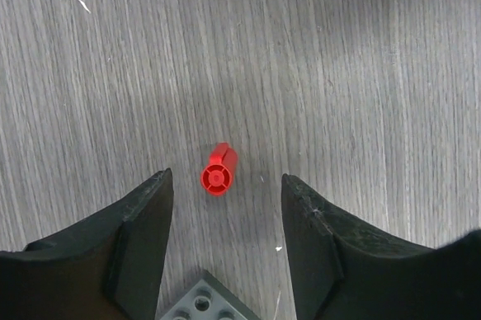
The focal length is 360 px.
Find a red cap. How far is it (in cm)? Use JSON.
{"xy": [219, 172], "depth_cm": 13.4}
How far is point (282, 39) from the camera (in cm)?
16.4
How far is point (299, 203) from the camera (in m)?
0.106
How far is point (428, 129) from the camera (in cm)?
16.5
